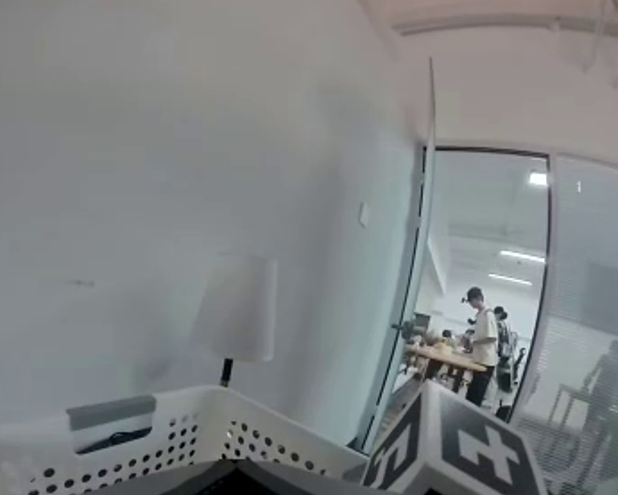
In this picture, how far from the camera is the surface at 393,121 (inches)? Roughly 61.8 inches.
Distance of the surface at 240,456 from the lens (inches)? Somewhere near 8.5 inches.
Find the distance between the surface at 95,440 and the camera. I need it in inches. Somewhere near 5.3 inches.
